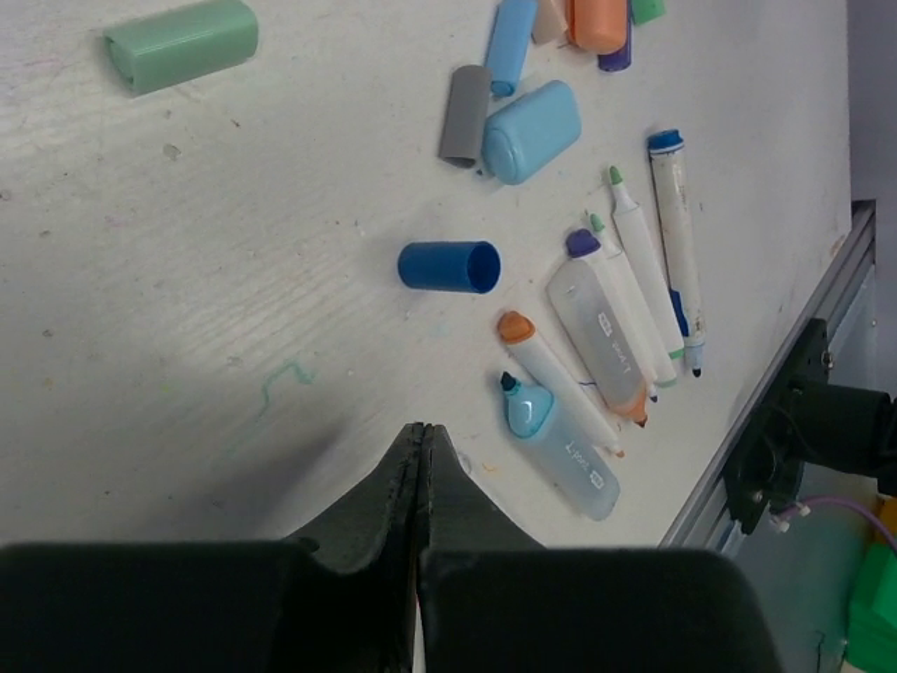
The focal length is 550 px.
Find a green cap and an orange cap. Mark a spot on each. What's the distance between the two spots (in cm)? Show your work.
Green cap: at (173, 48), depth ≈ 11.4 cm
Orange cap: at (515, 328), depth ≈ 20.1 cm
Gap in the image plane ≈ 9.9 cm
Depth gap = 20.1 - 11.4 = 8.7 cm
Distance = √(gap in the image plane² + depth gap²) = √(9.9² + 8.7²) = 13.2 cm
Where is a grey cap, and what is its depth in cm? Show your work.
Position in the image: (471, 80)
Opposite edges: (457, 166), (475, 65)
Size in pixels = √((475 - 457)² + (166 - 65)²) = 103 px
Physical size ≈ 3.2 cm
Depth = focal length · physical size / size in pixels = 550 · 3.2 / 103 = 17.1 cm
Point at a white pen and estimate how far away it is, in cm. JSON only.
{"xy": [665, 146], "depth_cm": 25.5}
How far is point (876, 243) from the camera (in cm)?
58.2
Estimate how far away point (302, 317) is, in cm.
15.1
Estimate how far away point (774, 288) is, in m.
0.407
